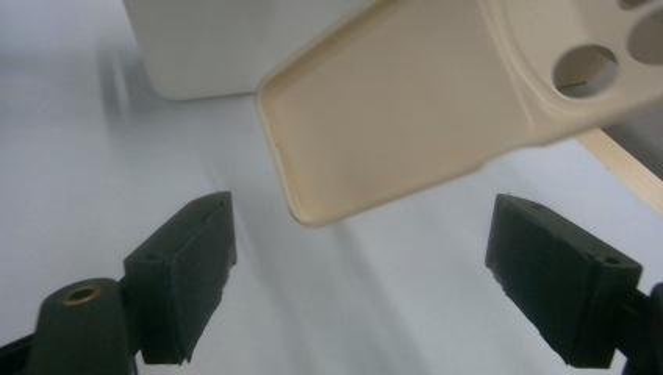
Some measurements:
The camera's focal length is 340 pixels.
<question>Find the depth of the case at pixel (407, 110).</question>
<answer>5.7 in</answer>
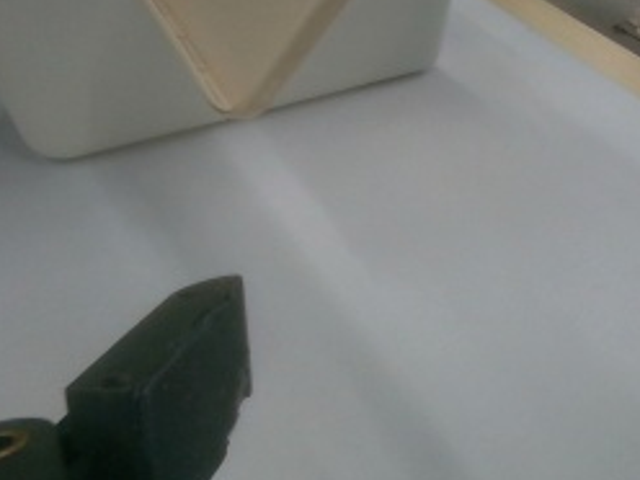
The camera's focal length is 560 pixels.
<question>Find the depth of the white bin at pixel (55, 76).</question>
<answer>11.3 in</answer>
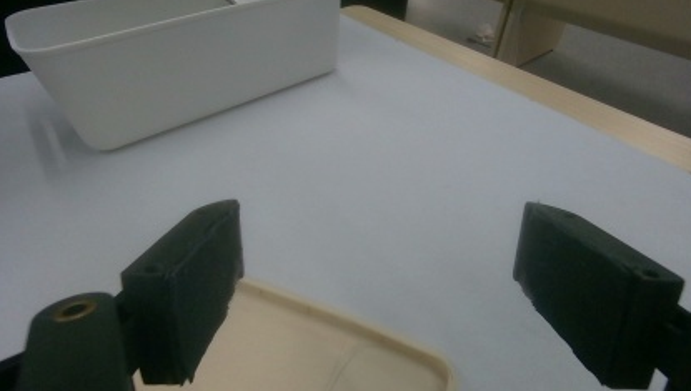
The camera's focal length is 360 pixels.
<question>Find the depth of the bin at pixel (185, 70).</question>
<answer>12.0 in</answer>
